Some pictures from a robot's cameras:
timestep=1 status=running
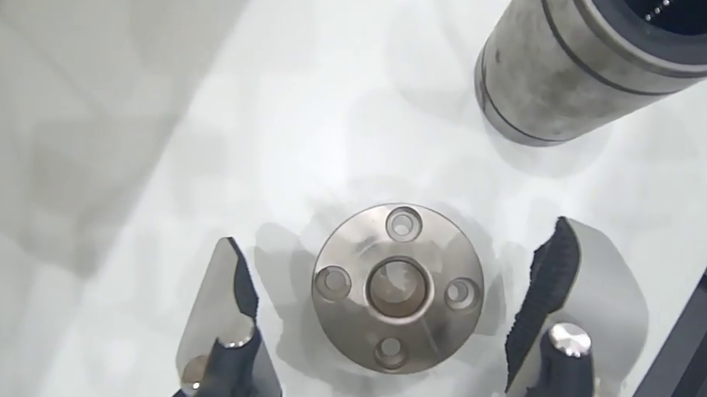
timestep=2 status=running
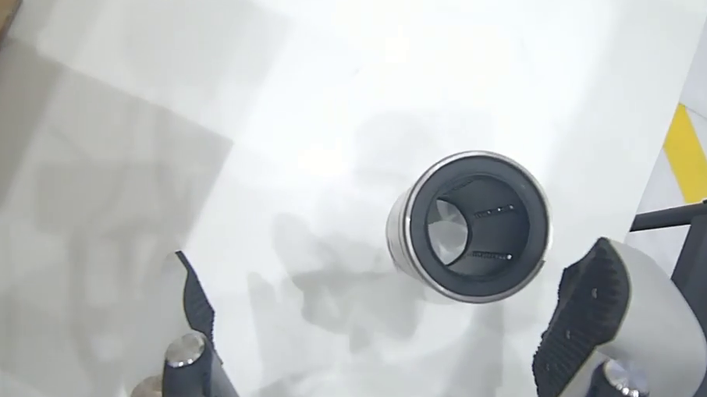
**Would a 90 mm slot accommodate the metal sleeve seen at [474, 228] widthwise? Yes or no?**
yes

